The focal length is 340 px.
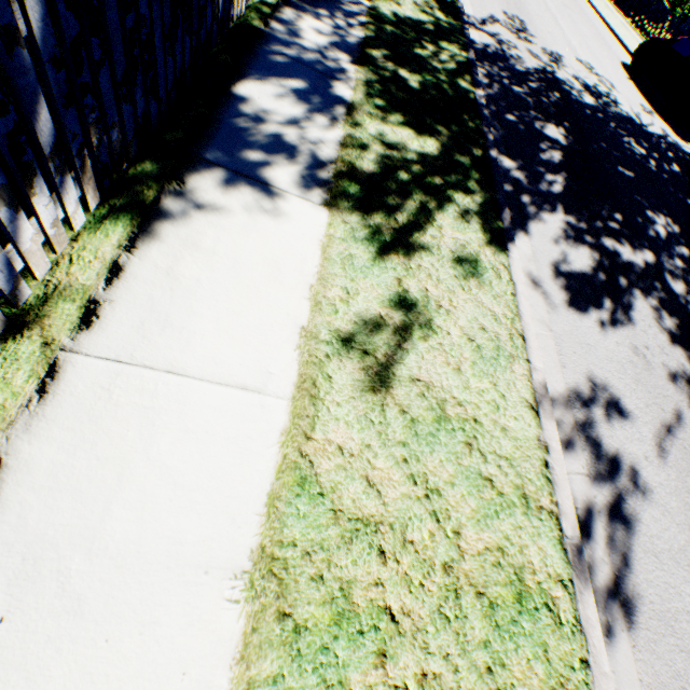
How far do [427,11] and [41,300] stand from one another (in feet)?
27.7

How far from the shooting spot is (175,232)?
7.55 feet

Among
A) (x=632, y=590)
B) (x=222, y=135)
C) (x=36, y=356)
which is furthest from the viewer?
(x=222, y=135)

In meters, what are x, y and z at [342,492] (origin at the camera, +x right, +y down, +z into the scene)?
(-0.01, 0.81, 1.90)

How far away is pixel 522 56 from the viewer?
26.3 ft

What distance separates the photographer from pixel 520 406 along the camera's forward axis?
267 cm

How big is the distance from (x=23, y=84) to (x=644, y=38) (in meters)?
28.0

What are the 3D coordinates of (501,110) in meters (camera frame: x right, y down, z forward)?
(2.68, -4.01, 5.90)

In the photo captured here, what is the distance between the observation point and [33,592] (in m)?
1.32

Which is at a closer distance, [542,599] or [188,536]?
[188,536]

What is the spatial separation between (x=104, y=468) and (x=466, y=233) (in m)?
3.50

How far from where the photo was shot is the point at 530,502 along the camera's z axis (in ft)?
7.54

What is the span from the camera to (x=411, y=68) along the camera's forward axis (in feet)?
16.5

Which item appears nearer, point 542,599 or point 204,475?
point 204,475

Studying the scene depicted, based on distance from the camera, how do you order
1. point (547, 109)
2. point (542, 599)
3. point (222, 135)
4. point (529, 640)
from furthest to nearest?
point (547, 109), point (222, 135), point (542, 599), point (529, 640)

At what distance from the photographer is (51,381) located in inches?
65.4

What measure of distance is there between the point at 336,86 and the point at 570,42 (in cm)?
1195

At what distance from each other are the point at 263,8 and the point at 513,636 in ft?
21.3

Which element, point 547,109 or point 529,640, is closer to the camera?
point 529,640

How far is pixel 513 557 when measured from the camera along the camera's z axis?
6.81ft

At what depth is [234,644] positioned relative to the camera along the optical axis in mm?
1457

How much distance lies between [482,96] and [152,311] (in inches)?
243

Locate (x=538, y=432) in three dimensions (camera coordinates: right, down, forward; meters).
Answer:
(1.47, 0.67, 2.61)
